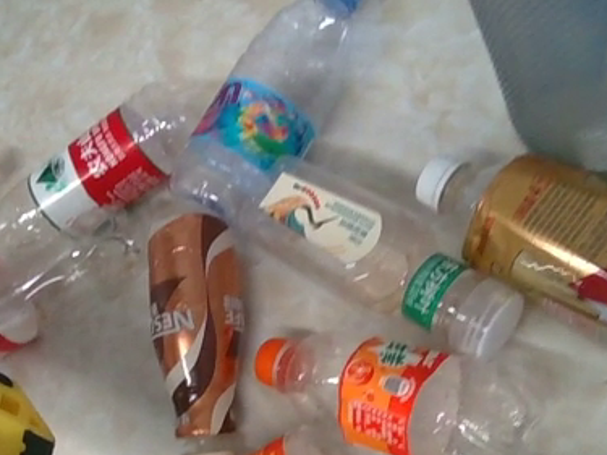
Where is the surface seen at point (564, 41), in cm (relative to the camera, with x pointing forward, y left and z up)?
(25.2, -9.6, 6.8)

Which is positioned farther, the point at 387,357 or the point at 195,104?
the point at 195,104

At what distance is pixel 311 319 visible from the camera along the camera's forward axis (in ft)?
1.306

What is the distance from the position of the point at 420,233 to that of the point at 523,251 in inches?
2.19

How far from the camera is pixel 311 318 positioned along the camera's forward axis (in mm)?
399

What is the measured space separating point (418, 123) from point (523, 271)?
153 millimetres

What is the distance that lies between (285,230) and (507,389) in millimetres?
144

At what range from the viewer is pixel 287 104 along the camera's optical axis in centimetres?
40.7

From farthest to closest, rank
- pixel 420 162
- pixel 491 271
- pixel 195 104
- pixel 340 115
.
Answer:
pixel 195 104 > pixel 340 115 > pixel 420 162 > pixel 491 271

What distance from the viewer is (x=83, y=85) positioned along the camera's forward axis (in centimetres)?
60.0

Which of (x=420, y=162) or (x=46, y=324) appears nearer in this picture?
(x=420, y=162)

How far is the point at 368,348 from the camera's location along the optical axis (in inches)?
12.62

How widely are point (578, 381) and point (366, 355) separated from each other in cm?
10.8

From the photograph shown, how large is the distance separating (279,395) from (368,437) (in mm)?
89

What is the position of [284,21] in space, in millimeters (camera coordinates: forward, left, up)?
(440, 14, 137)

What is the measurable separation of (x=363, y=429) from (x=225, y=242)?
0.493 feet

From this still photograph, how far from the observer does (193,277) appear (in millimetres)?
376

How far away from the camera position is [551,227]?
29.9 cm

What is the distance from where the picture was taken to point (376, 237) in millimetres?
339

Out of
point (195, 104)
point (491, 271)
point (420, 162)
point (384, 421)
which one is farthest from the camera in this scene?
point (195, 104)

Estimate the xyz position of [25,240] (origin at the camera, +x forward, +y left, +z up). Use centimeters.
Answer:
(46.7, 21.2, -0.9)

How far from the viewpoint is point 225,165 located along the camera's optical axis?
394mm

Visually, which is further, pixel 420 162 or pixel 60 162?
pixel 60 162
